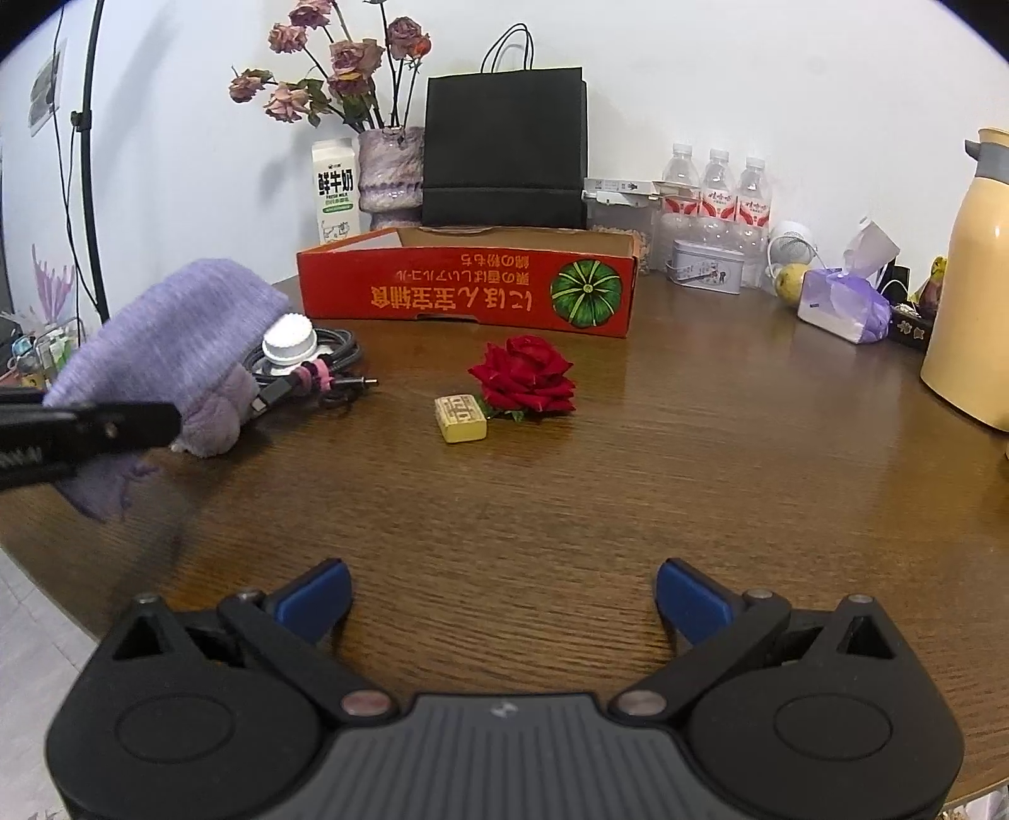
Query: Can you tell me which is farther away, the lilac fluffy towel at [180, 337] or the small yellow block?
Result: the small yellow block
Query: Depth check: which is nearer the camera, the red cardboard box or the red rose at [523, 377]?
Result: the red rose
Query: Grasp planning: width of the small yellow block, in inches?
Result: 0.9 inches
